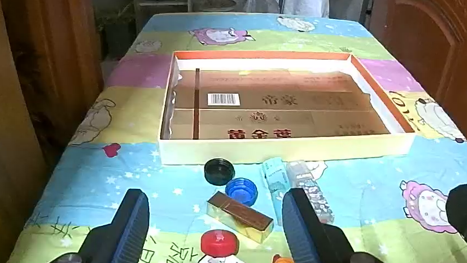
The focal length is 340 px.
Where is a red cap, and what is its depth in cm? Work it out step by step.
Position in the image: (219, 244)
Endpoints: (200, 243), (238, 243)
Span in the image = 238 − 200 = 38 px
Actual span ≈ 3.0 cm
Distance = focal length × actual span / span in the image = 340 × 3.0 / 38 = 26.8 cm
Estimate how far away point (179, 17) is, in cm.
79.6
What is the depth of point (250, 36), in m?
0.68
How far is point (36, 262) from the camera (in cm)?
23.5
